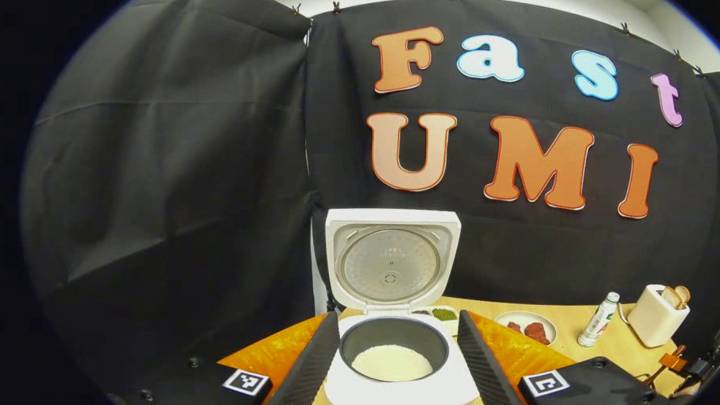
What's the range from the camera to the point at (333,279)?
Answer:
467 millimetres
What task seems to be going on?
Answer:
It looks like a food preparation task, with the gripper positioned at an open rice cooker, though the exact step isn't clear.
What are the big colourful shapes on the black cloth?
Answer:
They are letters spelling "Fast UMI".
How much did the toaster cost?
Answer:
I can't tell the toaster's price from the photo.
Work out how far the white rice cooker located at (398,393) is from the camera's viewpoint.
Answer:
264 millimetres
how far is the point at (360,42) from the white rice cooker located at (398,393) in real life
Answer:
1233 millimetres
